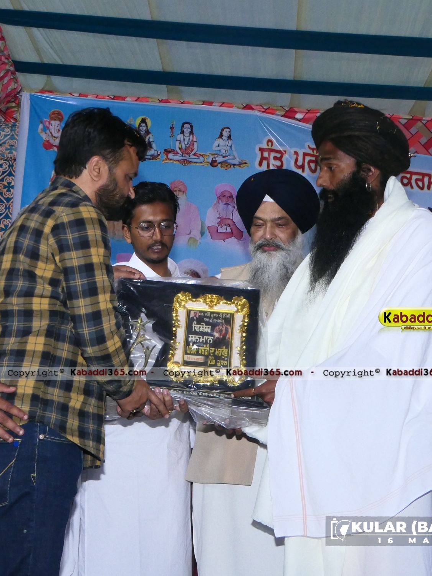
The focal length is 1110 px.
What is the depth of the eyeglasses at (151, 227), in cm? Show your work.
Opposite edges: (135, 228), (176, 227)
Actual span ~ 12.9 cm
Apparent span = sqrt((176 - 135)**2 + (228 - 227)**2) = 41 px
Distance from the camera = focal length * actual span / apparent span = 1110 * 12.9 / 41 = 349.2 cm
